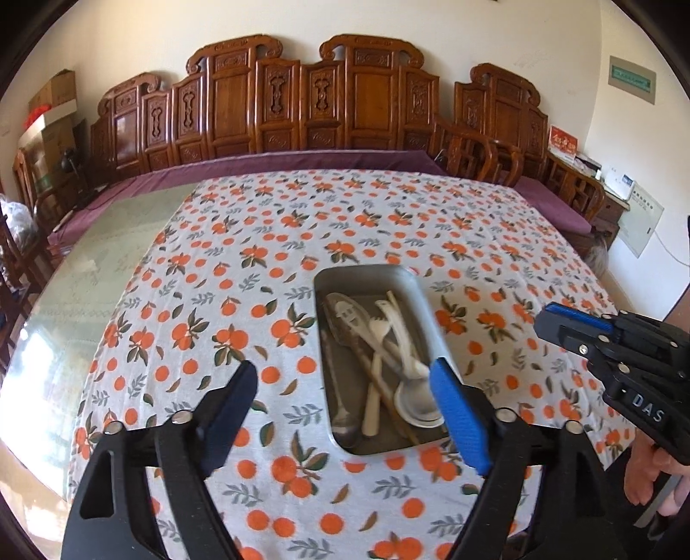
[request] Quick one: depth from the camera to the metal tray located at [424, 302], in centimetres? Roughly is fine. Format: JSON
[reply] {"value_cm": 28}
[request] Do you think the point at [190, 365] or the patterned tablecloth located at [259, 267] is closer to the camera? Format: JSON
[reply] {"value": "point at [190, 365]"}
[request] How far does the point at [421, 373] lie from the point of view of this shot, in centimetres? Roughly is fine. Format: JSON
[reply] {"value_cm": 26}
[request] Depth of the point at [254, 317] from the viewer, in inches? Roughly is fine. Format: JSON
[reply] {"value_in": 13}
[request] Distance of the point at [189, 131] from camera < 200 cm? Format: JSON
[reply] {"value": true}
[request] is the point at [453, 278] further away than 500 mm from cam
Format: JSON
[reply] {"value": false}
